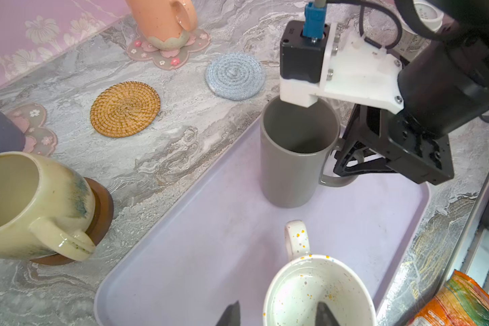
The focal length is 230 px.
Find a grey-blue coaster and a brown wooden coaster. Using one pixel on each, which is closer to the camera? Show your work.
Grey-blue coaster: at (234, 73), depth: about 40.7 cm
Brown wooden coaster: at (103, 211), depth: about 29.7 cm
Compare the depths: 29.7 < 40.7
Answer: brown wooden coaster
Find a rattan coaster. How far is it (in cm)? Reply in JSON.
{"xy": [126, 107], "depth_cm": 37.2}
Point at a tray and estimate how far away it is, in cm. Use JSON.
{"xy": [207, 259], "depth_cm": 28.4}
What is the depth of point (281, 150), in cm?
22.0
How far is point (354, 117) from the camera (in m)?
0.215
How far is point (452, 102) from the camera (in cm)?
14.2
